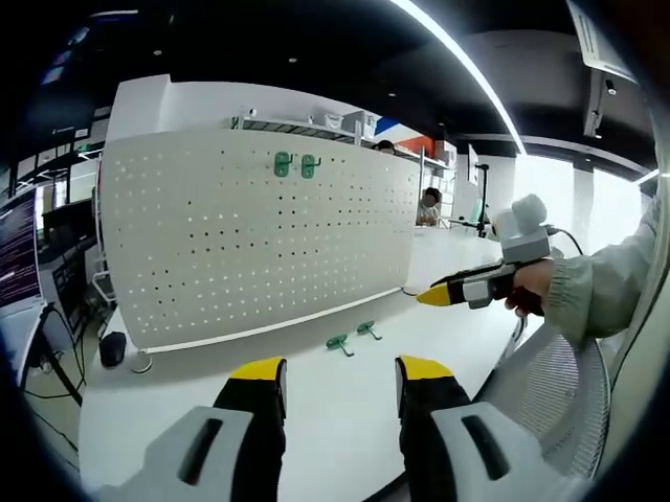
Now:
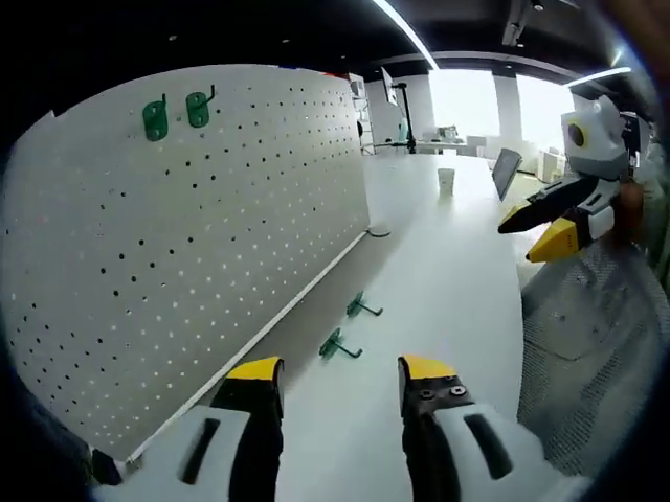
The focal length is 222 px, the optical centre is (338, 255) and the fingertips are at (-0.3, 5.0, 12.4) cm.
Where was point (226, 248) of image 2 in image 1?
[286, 258]
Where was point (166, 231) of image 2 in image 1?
[254, 232]
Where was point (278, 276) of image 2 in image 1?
[313, 292]
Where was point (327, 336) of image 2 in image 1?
[335, 335]
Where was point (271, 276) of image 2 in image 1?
[308, 289]
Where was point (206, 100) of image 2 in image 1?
[315, 164]
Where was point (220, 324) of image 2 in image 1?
[259, 303]
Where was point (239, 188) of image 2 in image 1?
[315, 224]
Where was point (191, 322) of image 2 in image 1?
[243, 291]
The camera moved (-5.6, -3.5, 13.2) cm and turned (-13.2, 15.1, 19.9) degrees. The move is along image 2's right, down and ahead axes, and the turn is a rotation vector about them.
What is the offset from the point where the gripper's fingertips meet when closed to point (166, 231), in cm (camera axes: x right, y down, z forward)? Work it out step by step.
In image 1: (254, 232)
Lens distortion: too large to triangulate
Depth: about 17.1 cm
Right of the camera: about -17.1 cm
Down from the camera: about -2.4 cm
From the fingertips = (right, down, depth) - fingertips = (-17.1, -2.4, 17.1) - (-0.3, 5.0, 12.4) = (-16.8, -7.4, 4.7) cm
Between the fingers? no
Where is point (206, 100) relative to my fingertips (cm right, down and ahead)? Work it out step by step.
In image 1: (315, 164)
Lens distortion: too large to triangulate
Depth: about 15.8 cm
Right of the camera: about -13.8 cm
Down from the camera: about -16.2 cm
From the fingertips = (right, down, depth) - fingertips = (-13.8, -16.2, 15.8) - (-0.3, 5.0, 12.4) = (-13.5, -21.2, 3.4) cm
Between the fingers? no
